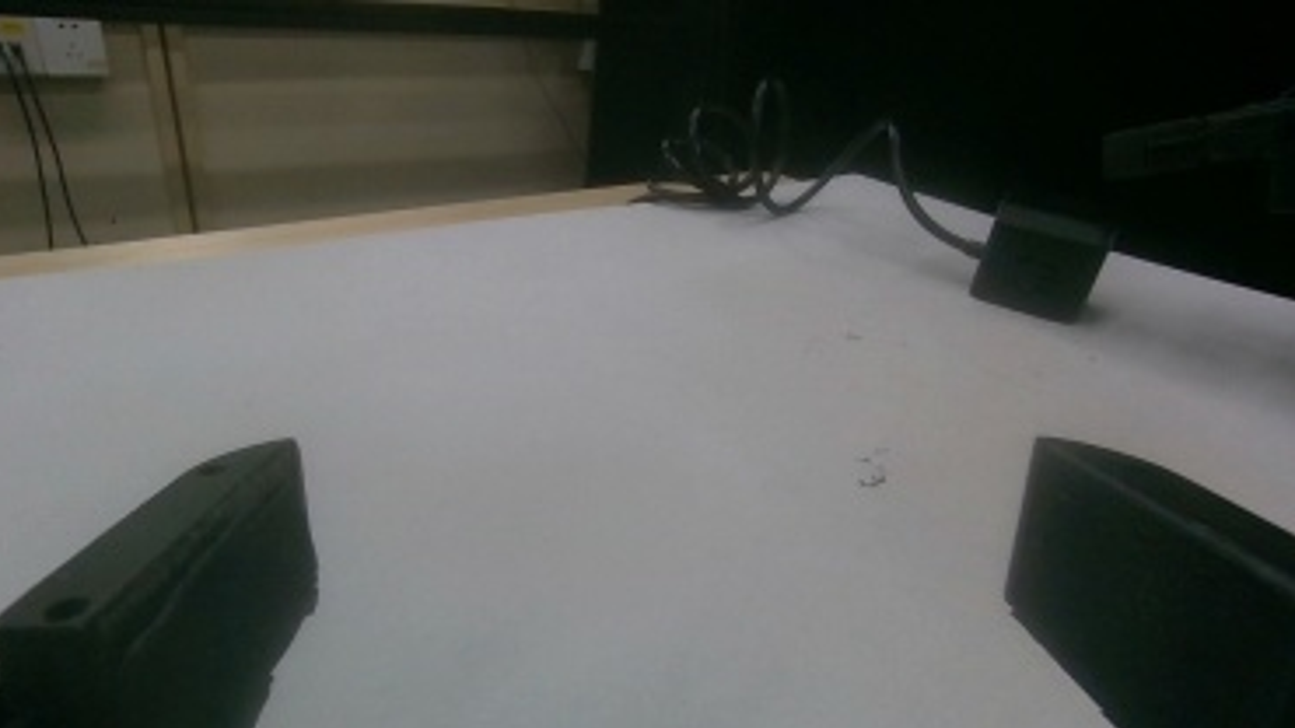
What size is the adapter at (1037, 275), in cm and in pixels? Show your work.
Physical span ≈ 5.4 cm
Opposite edges: (1027, 313), (1055, 216)
Apparent span = √((1055 - 1027)² + (313 - 216)²) = 101 px
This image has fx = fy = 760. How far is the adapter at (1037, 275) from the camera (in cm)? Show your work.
Depth = focal length × physical span / apparent span = 760 × 5.4 / 101 = 40.6 cm
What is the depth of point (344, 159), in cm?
149.8
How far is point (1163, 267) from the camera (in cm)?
54.4
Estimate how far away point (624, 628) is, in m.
0.198
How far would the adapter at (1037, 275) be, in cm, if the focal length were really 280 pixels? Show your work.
Depth = focal length × physical span / apparent span = 280 × 5.4 / 101 = 15.0 cm
